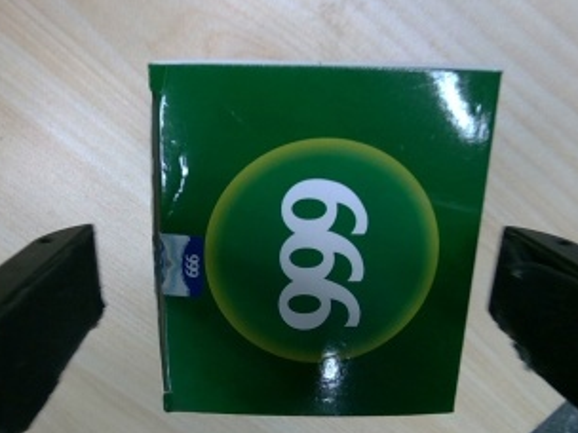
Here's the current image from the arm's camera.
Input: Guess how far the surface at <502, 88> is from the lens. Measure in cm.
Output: 16.8 centimetres.
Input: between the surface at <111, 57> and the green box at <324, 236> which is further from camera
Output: The surface at <111, 57>.
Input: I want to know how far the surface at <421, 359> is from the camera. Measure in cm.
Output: 10.5 centimetres.
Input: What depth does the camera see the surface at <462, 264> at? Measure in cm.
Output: 9.2 centimetres.
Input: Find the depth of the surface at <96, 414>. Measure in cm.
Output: 18.9 centimetres.
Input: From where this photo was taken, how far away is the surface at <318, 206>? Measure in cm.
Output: 9.4 centimetres.
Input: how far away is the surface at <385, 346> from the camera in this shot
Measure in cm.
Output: 10.3 centimetres.
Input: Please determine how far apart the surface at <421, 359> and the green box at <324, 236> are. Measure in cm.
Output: 4.1 centimetres.
